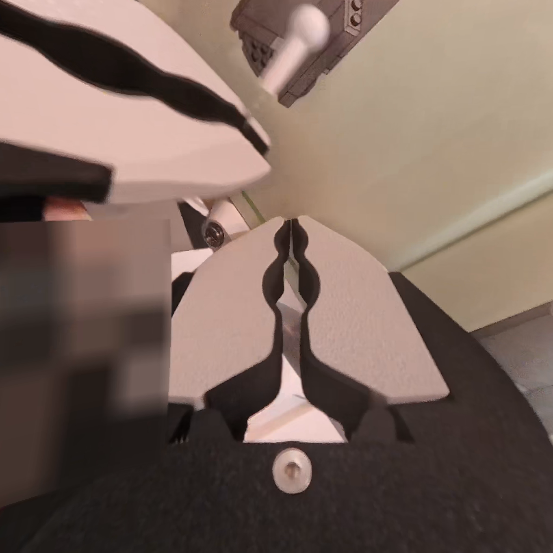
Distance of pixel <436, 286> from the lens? Looks like 12.4 cm.
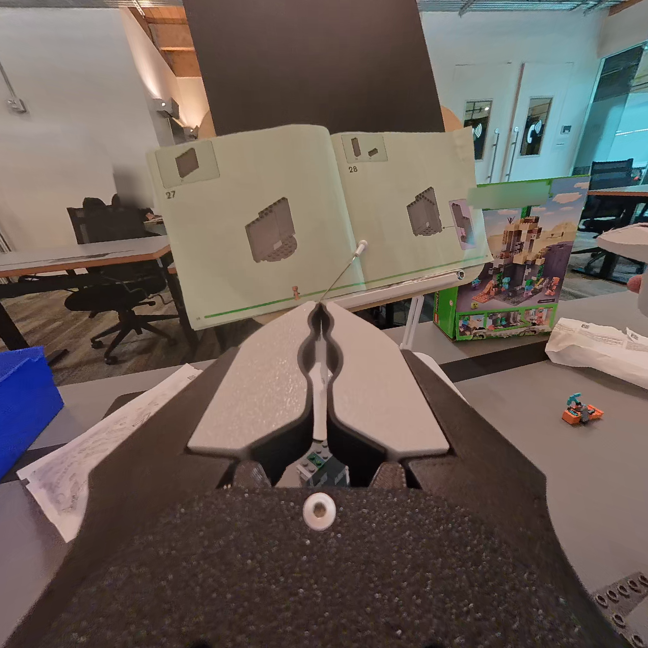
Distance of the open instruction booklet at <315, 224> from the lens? Looks like 28.3 cm.
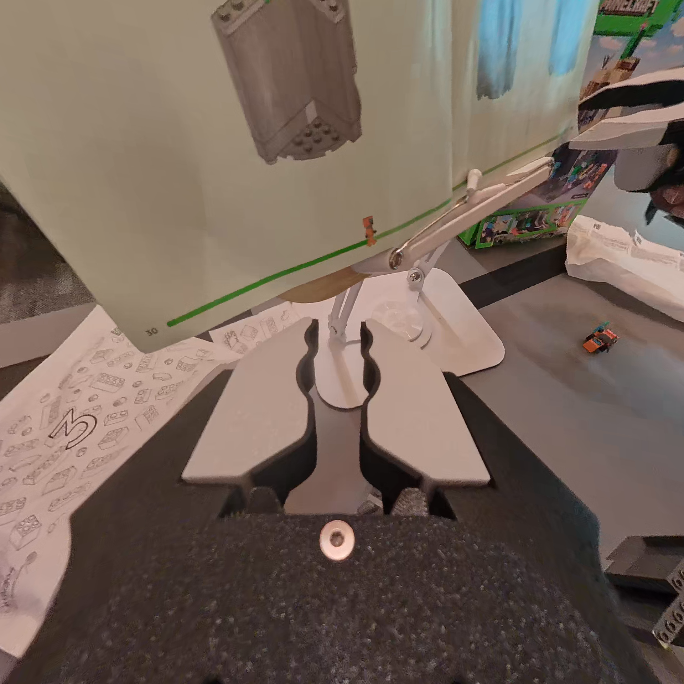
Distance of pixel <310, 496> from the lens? Looks like 24.1 cm.
